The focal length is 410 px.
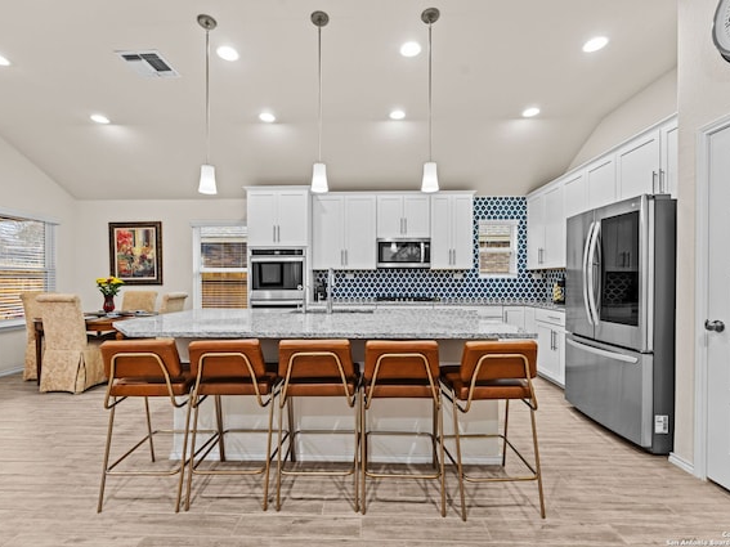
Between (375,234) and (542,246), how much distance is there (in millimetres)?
2206

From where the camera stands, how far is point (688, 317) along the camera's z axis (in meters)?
2.59

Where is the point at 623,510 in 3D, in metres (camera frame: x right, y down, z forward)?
(1.37, 1.25, 2.17)

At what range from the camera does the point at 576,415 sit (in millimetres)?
3677

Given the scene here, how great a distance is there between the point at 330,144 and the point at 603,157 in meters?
3.05

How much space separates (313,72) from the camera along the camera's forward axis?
12.6 feet

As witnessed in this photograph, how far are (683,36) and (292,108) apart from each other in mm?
3416

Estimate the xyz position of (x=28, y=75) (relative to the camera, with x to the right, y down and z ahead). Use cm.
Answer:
(-326, -192, 398)

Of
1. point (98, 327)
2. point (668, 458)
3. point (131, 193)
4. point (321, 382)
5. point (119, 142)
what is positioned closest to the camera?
point (321, 382)

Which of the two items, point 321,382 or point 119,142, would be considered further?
point 119,142

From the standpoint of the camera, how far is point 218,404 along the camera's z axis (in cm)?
259

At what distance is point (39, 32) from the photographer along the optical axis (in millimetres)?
3351

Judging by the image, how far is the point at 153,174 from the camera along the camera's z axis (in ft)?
18.9

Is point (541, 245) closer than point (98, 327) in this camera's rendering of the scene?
No

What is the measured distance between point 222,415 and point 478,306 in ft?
12.2

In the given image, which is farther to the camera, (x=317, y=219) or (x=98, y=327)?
(x=317, y=219)

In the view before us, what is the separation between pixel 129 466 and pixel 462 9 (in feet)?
13.0

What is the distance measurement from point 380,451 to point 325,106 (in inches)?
137

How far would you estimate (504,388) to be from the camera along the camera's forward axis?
2.11 metres

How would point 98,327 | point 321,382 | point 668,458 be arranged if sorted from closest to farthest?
1. point 321,382
2. point 668,458
3. point 98,327

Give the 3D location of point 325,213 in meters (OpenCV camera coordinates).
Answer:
(-0.56, -0.84, 5.71)

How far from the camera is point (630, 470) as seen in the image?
8.56ft

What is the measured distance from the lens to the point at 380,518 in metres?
2.10
